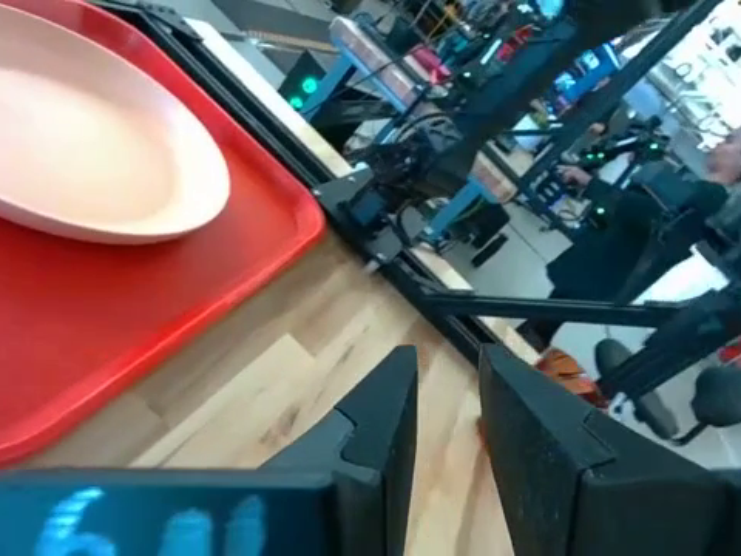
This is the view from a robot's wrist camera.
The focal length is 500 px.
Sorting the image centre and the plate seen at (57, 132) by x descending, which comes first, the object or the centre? the centre
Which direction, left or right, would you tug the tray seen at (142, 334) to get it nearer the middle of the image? right
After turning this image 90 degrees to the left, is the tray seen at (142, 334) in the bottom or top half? bottom
